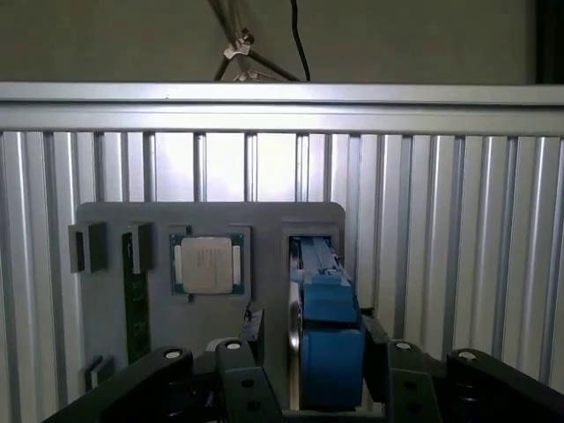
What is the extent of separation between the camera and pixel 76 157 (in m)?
0.27

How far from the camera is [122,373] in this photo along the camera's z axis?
0.308 ft

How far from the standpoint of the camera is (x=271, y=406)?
7.9cm

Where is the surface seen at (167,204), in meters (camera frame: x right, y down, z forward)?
(-0.086, -0.009, 0.264)

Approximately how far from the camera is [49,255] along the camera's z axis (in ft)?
0.90

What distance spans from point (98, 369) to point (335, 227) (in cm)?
20.7

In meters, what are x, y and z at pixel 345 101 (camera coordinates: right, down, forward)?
(0.049, -0.088, 0.266)

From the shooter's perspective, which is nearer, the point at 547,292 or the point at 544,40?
the point at 547,292

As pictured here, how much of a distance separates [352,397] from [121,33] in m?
1.24

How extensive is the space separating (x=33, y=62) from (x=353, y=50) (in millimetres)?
997

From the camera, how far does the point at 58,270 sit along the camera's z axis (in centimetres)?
27.6

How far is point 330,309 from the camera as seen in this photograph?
4.91 inches

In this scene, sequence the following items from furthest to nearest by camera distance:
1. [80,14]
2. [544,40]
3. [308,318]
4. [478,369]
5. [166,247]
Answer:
[80,14] → [544,40] → [166,247] → [308,318] → [478,369]

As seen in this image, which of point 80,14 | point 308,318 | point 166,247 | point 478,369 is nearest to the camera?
point 478,369

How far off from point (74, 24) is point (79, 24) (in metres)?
0.02

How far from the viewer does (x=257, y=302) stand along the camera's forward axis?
26.8 cm

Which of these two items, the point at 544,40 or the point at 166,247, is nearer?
the point at 166,247

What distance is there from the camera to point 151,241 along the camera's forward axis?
10.27 inches

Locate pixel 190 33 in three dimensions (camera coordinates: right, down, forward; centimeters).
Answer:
(-27.6, -55.6, 105.5)

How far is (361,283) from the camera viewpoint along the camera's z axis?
274 mm

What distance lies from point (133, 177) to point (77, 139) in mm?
53

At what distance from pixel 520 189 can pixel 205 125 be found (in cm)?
25.0

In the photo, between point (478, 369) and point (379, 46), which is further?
point (379, 46)
